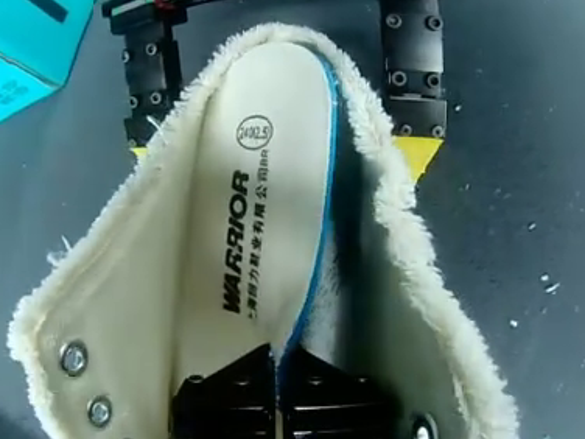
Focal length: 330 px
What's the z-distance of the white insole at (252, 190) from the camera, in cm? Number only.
9.3
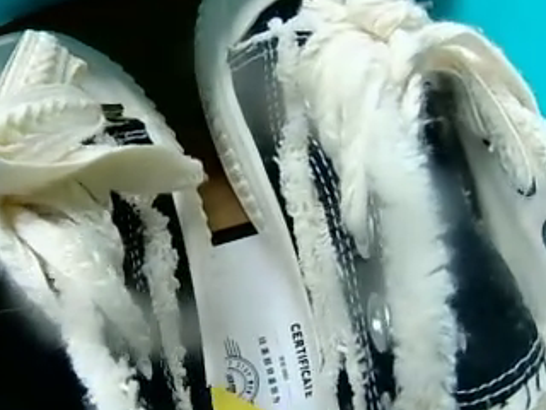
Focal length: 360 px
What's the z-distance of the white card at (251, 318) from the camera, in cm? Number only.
14.0
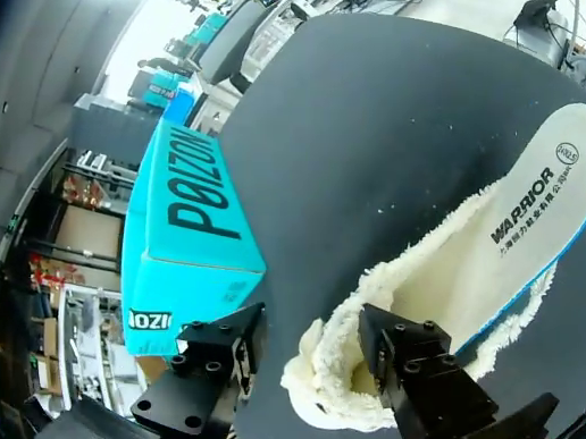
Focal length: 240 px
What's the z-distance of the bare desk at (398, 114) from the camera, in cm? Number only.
21.8
